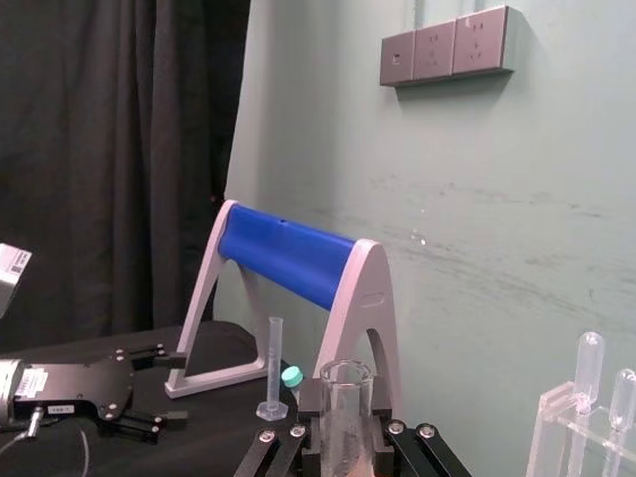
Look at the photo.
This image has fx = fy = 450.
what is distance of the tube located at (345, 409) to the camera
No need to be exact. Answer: 15 centimeters
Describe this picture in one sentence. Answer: A robot gripper holds a clear container near a table covered in black cloth, with a blue and pale pink stand, a slim plastic cylinder, another robot gripper on the left and a clear rack on the right, in front of a pale green wall and a dark curtain.
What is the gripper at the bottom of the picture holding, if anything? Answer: It is holding a clear, open-topped cylindrical container.
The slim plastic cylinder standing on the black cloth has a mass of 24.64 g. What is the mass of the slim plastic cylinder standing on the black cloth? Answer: Its mass is 24.64 g.
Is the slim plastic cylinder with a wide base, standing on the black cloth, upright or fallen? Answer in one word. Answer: Upright
